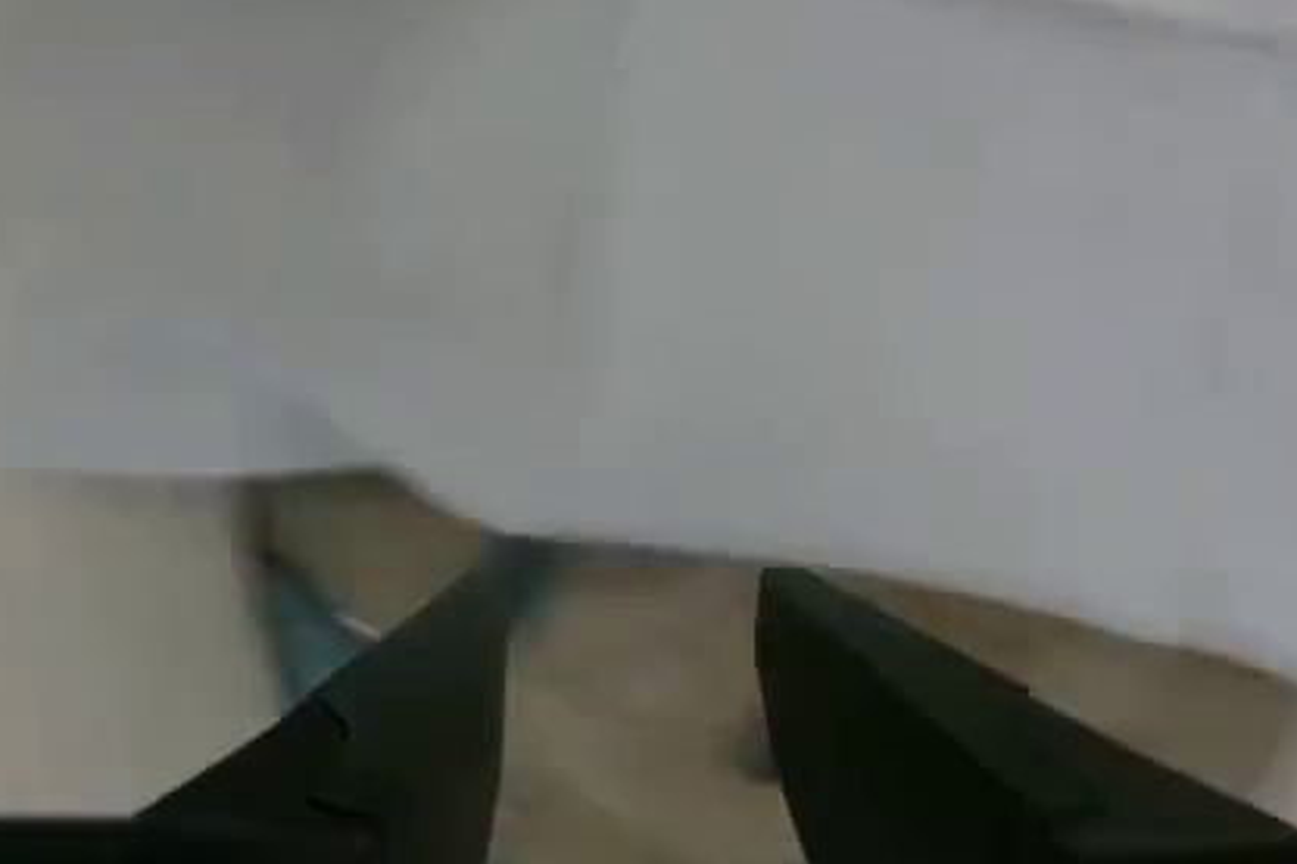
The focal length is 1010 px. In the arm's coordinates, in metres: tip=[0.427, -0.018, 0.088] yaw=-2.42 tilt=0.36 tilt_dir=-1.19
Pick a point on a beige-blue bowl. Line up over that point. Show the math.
Beige-blue bowl: at (621, 728)
Spot straight below the gripper: (540, 528)
Gap right in the image ≈ 0.015 m
Gap up in the image ≈ -0.039 m
Image right, in the arm's axes = (cos(yaw), sin(yaw)) = (cos(-2.42), sin(-2.42)) = (-0.751, -0.661)
Image up, in the arm's axes = (-sin(yaw), cos(yaw)) = (0.661, -0.751)
Move = gap right × image right + gap up × image up = 0.015 × (-0.751, -0.661) + (-0.039) × (0.661, -0.751) = (-0.037, 0.019) m
Goal = tip + move = (0.427, -0.018) + (-0.037, 0.019) = (0.390, 0.001) m
Distance to move = √((-0.037)² + 0.019²) = 0.042 m
Lined up before moving (within 0.02 m)? 0.042 ≥ 0.02, so no
